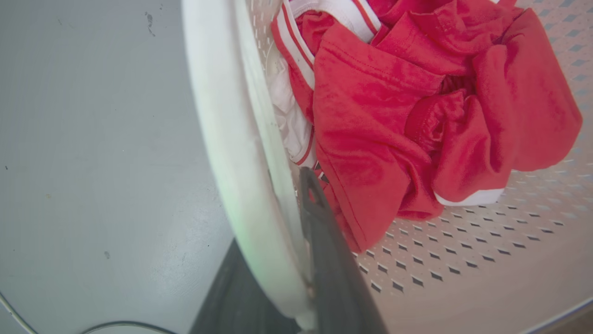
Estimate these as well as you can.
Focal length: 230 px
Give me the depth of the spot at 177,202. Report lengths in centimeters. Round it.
Approx. 38 centimeters

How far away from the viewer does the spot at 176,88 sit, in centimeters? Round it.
Approx. 38 centimeters

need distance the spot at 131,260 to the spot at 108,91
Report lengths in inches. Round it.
Approx. 11 inches

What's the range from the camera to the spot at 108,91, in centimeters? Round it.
Approx. 37 centimeters

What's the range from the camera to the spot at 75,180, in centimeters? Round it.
Approx. 37 centimeters

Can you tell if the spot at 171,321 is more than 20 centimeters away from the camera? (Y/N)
Y

